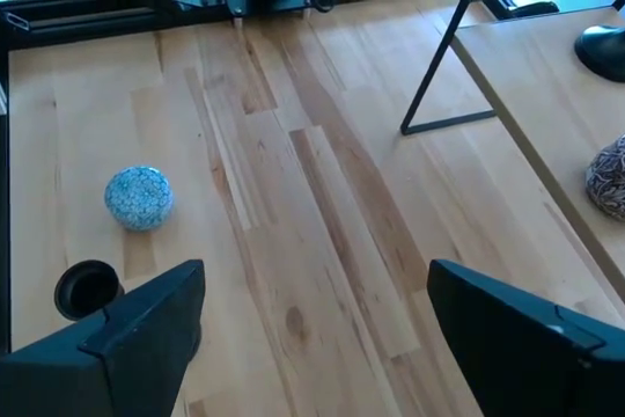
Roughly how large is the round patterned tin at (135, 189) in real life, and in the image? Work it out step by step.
Actual size ≈ 6.5 cm
Edge pixels: (125, 169), (154, 227)
Size in pixels = √((154 − 125)² + (227 − 169)²) = 65 px
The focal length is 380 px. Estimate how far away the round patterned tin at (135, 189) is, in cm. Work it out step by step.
Depth = focal length × actual size ÷ size in pixels = 380 × 6.5 ÷ 65 = 38.0 cm
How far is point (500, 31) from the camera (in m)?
0.358
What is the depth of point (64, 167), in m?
0.417
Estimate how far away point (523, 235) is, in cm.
42.5
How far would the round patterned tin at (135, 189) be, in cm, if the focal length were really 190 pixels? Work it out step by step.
Depth = focal length × actual size ÷ size in pixels = 190 × 6.5 ÷ 65 = 19.0 cm
